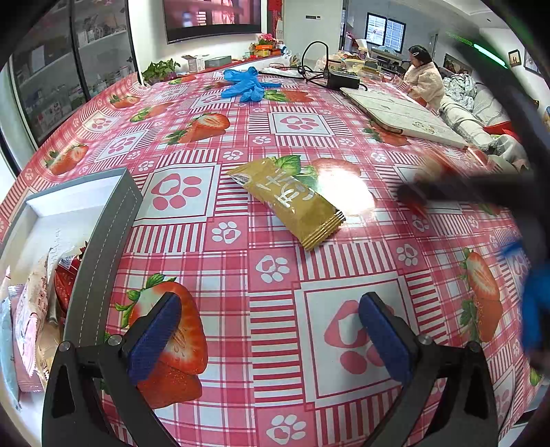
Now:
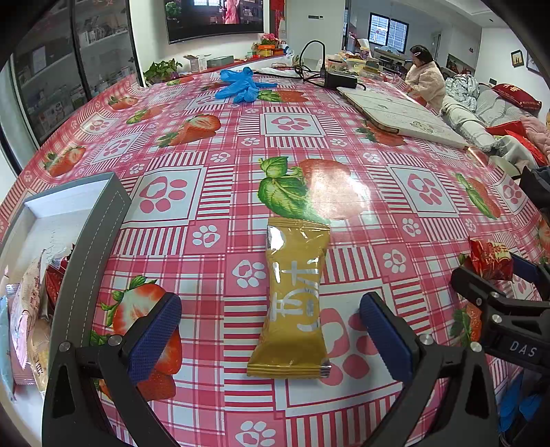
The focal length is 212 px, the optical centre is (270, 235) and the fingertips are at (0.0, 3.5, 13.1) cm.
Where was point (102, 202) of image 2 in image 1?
[115, 197]
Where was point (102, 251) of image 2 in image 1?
[115, 250]
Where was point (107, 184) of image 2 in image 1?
[119, 180]
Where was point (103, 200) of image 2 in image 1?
[116, 196]
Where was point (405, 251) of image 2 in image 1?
[416, 245]
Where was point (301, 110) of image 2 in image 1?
[308, 110]
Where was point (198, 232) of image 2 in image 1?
[218, 228]
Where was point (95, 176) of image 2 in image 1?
[102, 172]
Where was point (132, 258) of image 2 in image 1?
[147, 256]
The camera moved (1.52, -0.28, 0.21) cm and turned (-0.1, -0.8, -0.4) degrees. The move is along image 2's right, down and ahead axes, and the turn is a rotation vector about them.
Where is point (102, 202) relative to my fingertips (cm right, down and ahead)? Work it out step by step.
In image 1: (115, 197)
Lens distortion: too large to triangulate
Depth by eye ≈ 11.7 cm
Right of the camera ≈ -12.2 cm
Down from the camera ≈ -2.4 cm
Offset = (right, down, depth) − fingertips = (-12.2, -2.4, 11.7) − (0.0, 3.5, 13.1) = (-12.2, -5.9, -1.4) cm
Between the fingers? no
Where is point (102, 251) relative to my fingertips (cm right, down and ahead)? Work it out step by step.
In image 1: (115, 250)
Lens distortion: too large to triangulate
Depth by eye ≈ 11.6 cm
Right of the camera ≈ -12.0 cm
Down from the camera ≈ 1.2 cm
Offset = (right, down, depth) − fingertips = (-12.0, 1.2, 11.6) − (0.0, 3.5, 13.1) = (-12.0, -2.3, -1.5) cm
Between the fingers? no
